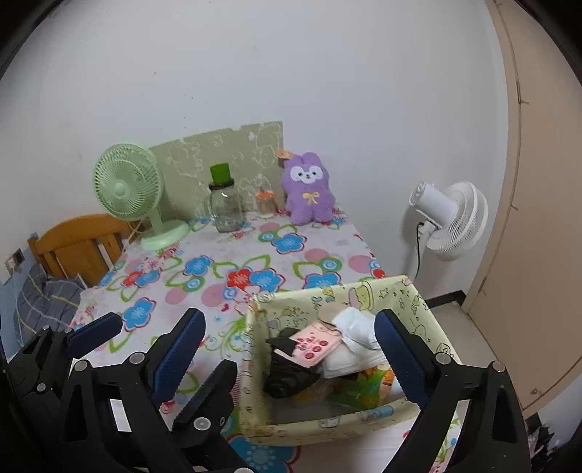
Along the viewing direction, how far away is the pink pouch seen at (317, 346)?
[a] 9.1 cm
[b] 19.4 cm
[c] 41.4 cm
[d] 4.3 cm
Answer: [b]
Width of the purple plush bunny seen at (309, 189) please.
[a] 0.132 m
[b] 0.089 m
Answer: [a]
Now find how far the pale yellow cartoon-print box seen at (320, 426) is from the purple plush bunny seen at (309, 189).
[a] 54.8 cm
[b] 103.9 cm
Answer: [a]
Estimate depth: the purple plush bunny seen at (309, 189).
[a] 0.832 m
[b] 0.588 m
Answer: [b]
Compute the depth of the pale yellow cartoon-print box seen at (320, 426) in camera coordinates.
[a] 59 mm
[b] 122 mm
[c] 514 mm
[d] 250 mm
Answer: [b]
